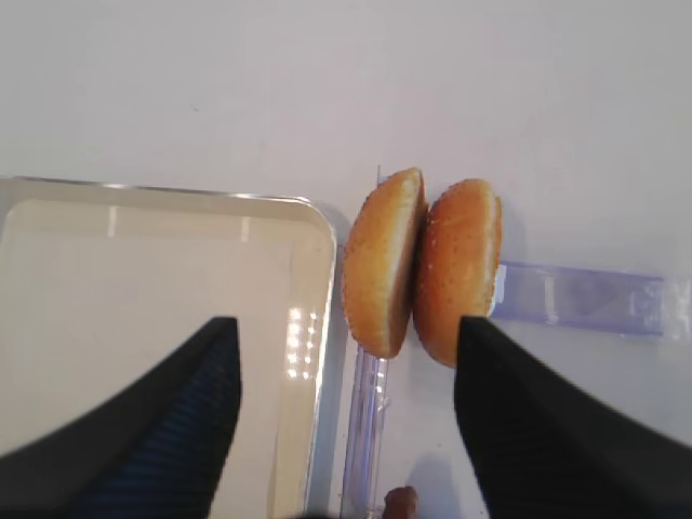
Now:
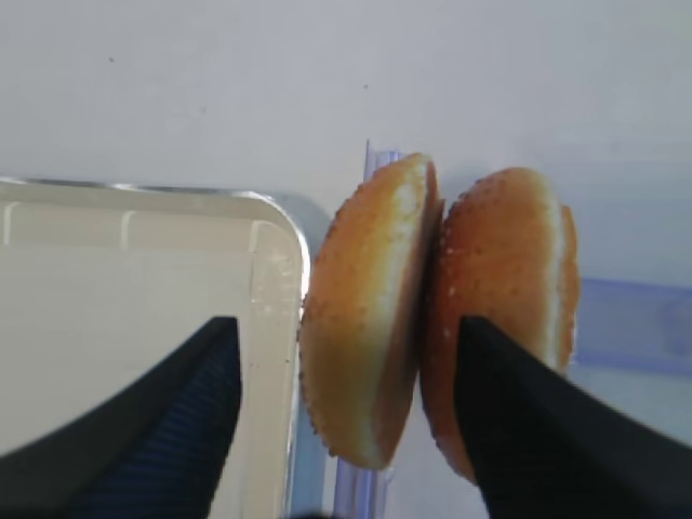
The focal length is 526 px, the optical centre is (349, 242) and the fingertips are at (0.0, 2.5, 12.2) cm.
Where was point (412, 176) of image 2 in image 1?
[412, 177]
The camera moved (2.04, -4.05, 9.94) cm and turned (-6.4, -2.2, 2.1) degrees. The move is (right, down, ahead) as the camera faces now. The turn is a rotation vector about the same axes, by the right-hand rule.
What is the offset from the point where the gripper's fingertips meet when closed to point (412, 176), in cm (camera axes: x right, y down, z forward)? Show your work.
Match in image 1: (412, 177)
Lens distortion: small
With the camera's turn undone = (412, 177) rotated by (6.4, 2.2, -2.1) degrees = (431, 113)
Shift in y = 113 - 176 = -63 px
Pixels from centre = 113 - 242 = -129 px
Depth = (focal length × move down - pixels from centre × move ahead) / shift = (526 × (-4.05) - (-129) × 9.94) / (-63) = (-2130.3 - (-1282.26)) / (-63) = -848.04 / (-63) = 13.5 cm
Right of the camera = (x - centre x) × depth / focal length = (412 - 349) × 13.5 / 526 = 1.6 cm
Down from the camera = (y - centre y) × depth / focal length = (176 - 242) × 13.5 / 526 = -1.7 cm
From the fingertips = (right, down, depth) - fingertips = (1.6, -1.7, 13.5) - (0.0, 2.5, 12.2) = (1.6, -4.2, 1.3) cm
Between the fingers? no
